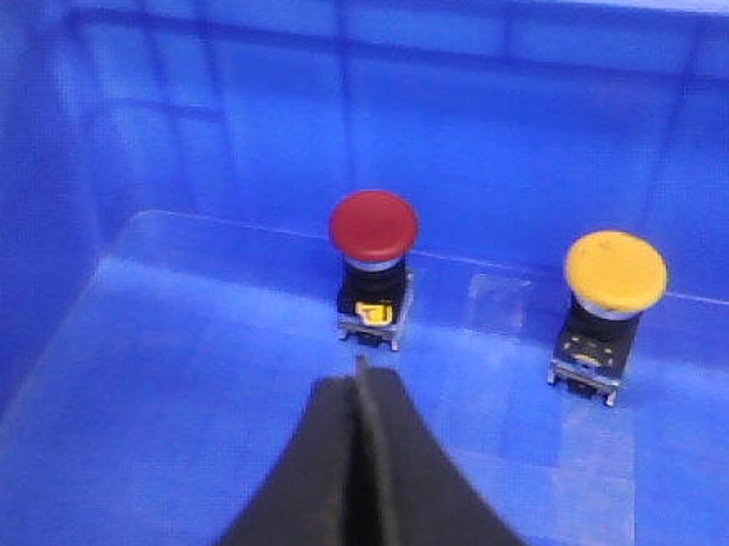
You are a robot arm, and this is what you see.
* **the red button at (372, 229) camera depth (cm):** 31.7
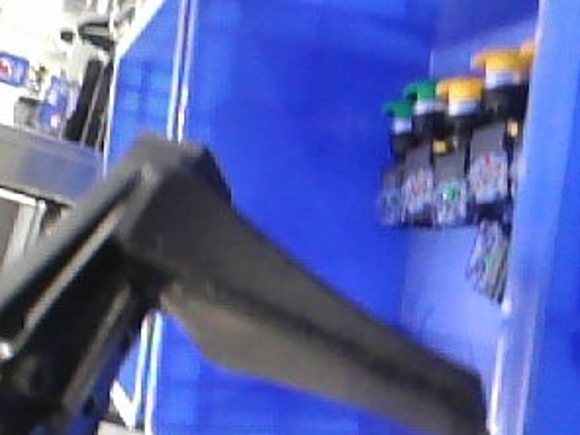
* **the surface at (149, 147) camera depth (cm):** 18.6
